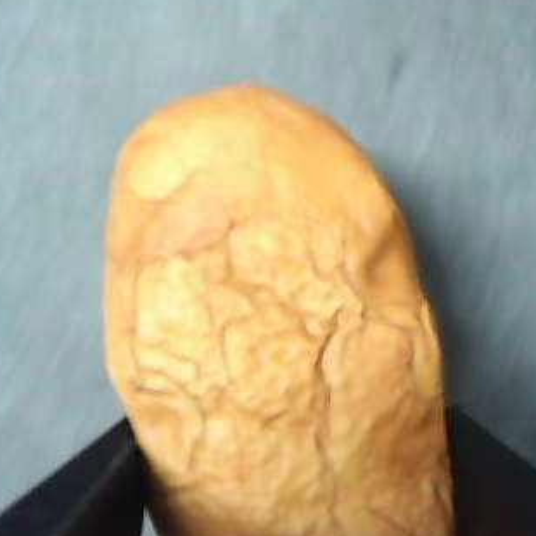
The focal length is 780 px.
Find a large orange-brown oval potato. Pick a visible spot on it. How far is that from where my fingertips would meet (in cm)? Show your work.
Where the fingertips would meet: pixel (298, 438), depth: about 12.3 cm
Large orange-brown oval potato: pixel (280, 357), depth: about 9.7 cm
Ahead = object depth - fingertip depth = 9.7 - 12.3 = -2.6 cm
Right of the fingertips: about -0.2 cm
Down from the fingertips: about -1.6 cm
Total distance = sqrt(ahead^2 + right^2 + down^2) = sqrt((-2.6)^2 + (-0.2)^2 + (-1.6)^2) = 3.1 cm
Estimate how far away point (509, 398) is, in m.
0.150
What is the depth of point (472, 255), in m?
0.153
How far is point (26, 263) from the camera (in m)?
0.155
